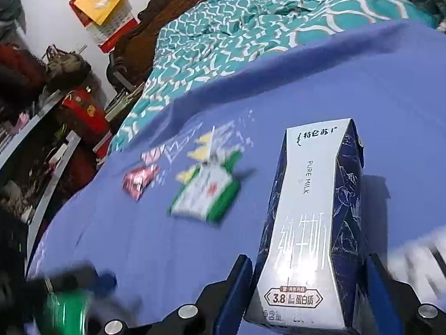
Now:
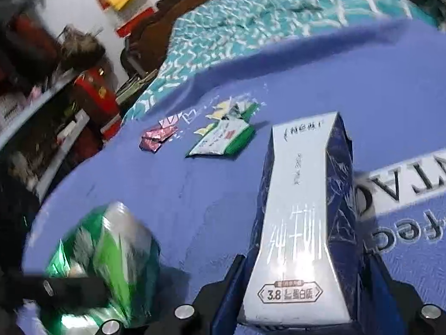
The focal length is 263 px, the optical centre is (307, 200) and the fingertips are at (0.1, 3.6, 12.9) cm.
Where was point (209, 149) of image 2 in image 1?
[191, 209]
